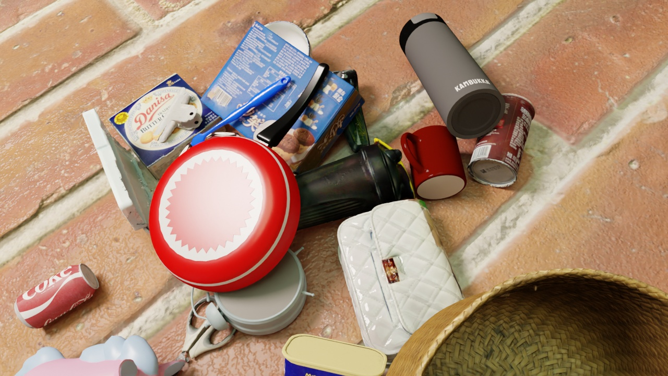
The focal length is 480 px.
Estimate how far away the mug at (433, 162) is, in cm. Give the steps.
Edge pixels: (423, 127), (444, 198)
Real span across the line of sight ≈ 10.6 cm
Span in pixels = √((444 − 423)² + (198 − 127)²) = 74 px
Depth = focal length × real span ÷ span in pixels = 480 × 10.6 ÷ 74 = 68.8 cm
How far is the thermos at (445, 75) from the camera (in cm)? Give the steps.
Edge pixels: (405, 22), (489, 131)
Real span across the line of sight ≈ 21.0 cm
Span in pixels = √((489 − 405)² + (131 − 22)²) = 138 px
Depth = focal length × real span ÷ span in pixels = 480 × 21.0 ÷ 138 = 73.0 cm
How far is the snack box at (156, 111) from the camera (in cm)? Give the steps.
Edge pixels: (133, 152), (196, 92)
Real span across the line of sight ≈ 14.8 cm
Span in pixels = √((196 − 133)² + (152 − 92)²) = 87 px
Depth = focal length × real span ÷ span in pixels = 480 × 14.8 ÷ 87 = 81.7 cm
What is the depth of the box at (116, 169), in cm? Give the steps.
Edge pixels: (94, 109), (142, 228)
Real span across the line of sight ≈ 19.0 cm
Span in pixels = √((142 − 94)² + (228 − 109)²) = 128 px
Depth = focal length × real span ÷ span in pixels = 480 × 19.0 ÷ 128 = 71.2 cm
